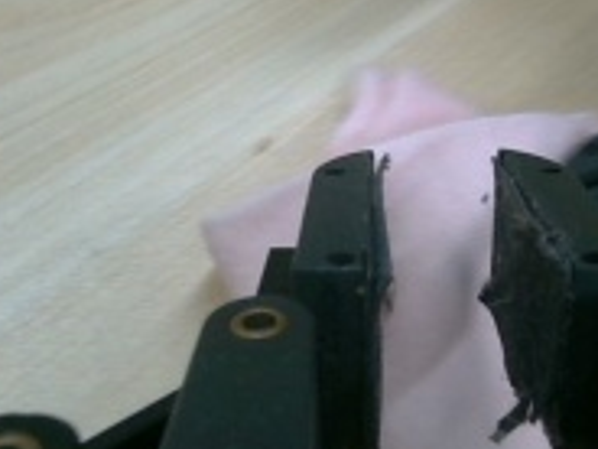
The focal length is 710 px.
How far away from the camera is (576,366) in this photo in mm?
69

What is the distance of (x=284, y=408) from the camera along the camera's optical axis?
58mm

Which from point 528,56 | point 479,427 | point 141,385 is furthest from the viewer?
point 528,56

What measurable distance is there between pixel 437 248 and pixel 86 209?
0.218ft

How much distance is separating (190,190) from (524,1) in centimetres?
9.9

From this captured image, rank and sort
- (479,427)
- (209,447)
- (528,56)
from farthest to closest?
(528,56) > (479,427) > (209,447)

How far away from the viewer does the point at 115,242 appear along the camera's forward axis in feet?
0.442

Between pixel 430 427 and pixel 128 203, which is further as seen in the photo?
pixel 128 203

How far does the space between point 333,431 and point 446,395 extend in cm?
3.8

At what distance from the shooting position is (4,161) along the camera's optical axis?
137 millimetres

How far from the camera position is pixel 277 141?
147 mm

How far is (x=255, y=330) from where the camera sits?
2.70 inches

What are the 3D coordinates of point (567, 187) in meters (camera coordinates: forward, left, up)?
(0.081, -0.032, 0.004)

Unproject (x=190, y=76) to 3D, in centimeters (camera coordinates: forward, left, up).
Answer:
(14.9, 2.2, 3.1)

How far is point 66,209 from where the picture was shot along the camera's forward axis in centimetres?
13.6

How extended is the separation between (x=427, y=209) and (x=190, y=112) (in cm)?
5.8

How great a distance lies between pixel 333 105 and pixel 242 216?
0.039 meters

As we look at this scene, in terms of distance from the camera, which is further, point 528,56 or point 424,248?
point 528,56

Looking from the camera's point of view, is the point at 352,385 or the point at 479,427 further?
the point at 479,427

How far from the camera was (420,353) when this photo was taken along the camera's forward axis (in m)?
0.107

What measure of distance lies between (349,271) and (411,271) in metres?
0.042

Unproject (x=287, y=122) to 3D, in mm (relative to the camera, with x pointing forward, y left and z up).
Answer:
(149, 2, 22)

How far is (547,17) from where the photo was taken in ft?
0.565
